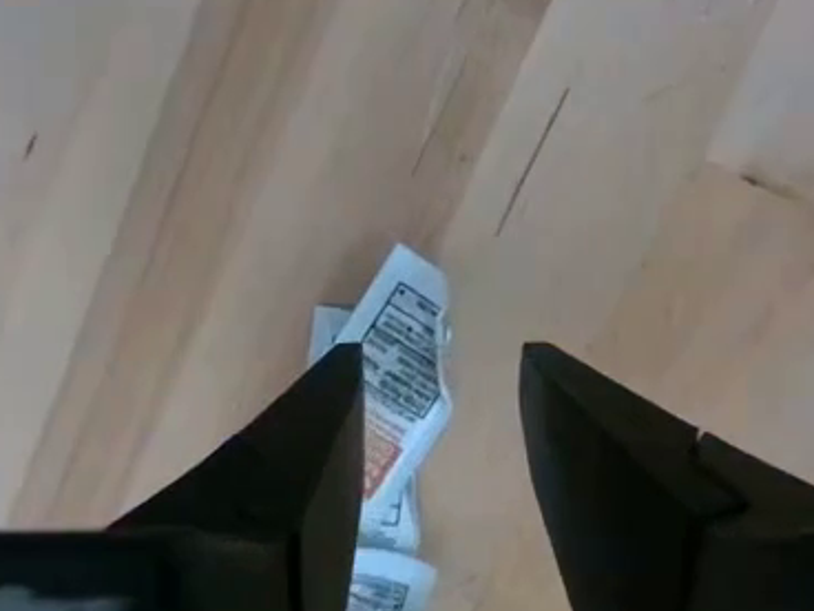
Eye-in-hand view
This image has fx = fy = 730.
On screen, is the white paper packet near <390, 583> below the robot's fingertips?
yes

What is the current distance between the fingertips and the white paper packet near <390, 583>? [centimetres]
8.5 cm

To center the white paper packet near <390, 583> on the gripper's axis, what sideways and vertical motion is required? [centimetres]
left: 1.1 cm and down: 7.6 cm

